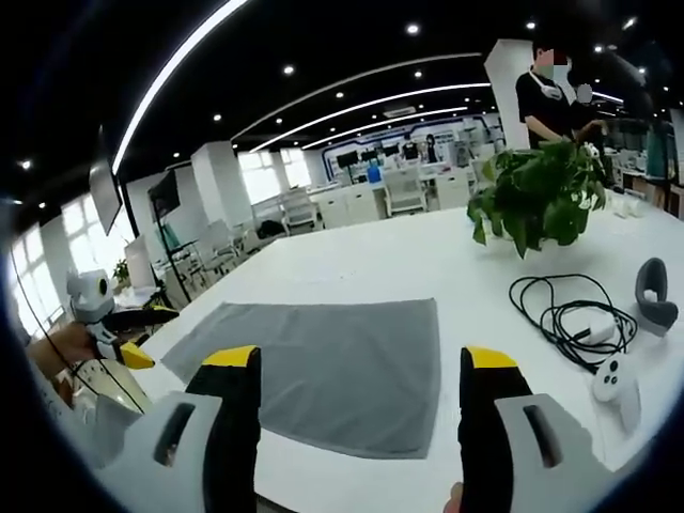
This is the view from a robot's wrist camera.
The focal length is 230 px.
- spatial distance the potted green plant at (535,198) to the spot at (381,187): 2.68 metres
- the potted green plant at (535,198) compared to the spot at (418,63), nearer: the potted green plant at (535,198)
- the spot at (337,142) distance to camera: 5.85 metres
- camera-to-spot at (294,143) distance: 5.77 metres
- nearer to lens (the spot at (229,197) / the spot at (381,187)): the spot at (381,187)
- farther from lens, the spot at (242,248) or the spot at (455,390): the spot at (242,248)
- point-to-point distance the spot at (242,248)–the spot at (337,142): 3.93 metres
